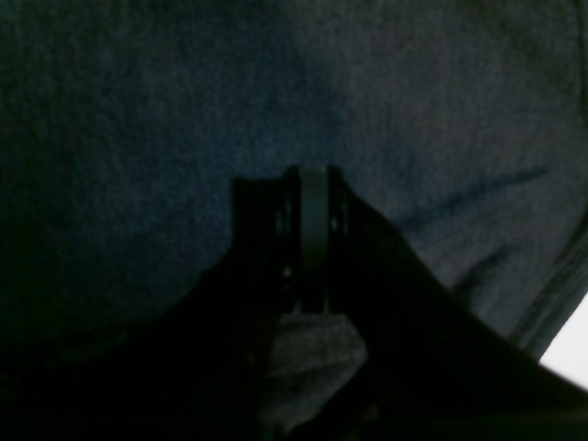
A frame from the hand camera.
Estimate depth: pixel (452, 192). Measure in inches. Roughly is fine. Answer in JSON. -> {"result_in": 5}
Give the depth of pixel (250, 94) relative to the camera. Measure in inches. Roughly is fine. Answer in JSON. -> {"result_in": 4}
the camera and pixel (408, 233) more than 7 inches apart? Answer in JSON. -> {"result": false}
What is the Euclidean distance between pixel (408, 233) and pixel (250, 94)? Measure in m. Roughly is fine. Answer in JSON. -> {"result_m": 0.07}
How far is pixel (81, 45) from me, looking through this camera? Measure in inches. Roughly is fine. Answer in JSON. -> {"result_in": 4}
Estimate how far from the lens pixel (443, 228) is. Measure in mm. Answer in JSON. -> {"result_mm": 117}
